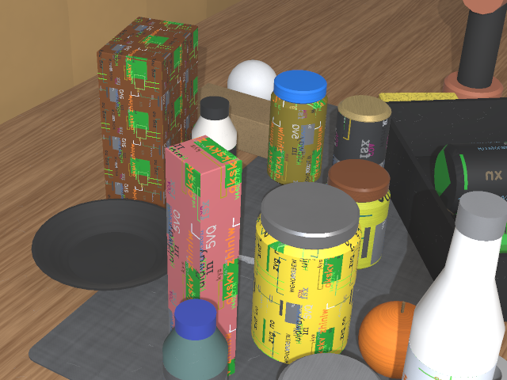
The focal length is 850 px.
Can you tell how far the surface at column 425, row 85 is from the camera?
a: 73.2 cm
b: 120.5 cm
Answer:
b
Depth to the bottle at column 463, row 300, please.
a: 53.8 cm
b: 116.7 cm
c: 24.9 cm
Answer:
a
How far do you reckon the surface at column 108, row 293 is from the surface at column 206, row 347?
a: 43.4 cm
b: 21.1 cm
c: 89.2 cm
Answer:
b
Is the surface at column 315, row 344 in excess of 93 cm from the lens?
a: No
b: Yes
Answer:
a
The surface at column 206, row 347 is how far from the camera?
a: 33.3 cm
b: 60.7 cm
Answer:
b
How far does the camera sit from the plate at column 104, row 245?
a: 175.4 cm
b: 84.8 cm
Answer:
b
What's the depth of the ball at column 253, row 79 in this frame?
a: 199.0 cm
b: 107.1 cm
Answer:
b
